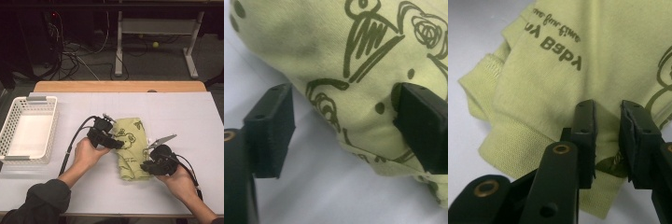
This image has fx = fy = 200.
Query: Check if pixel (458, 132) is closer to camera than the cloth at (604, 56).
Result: no
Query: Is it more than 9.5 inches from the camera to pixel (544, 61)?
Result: no
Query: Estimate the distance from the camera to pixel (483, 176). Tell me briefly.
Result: 2.5 inches from the camera.
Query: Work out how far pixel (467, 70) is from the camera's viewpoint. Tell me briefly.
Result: 6.3 inches or so.
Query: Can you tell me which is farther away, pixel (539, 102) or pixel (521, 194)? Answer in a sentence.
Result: Pixel (539, 102), it's more distant.
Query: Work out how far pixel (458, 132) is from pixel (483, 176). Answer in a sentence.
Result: My estimate is 3.7 inches.
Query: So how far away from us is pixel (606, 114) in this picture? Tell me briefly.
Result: Looks like 3.8 inches.
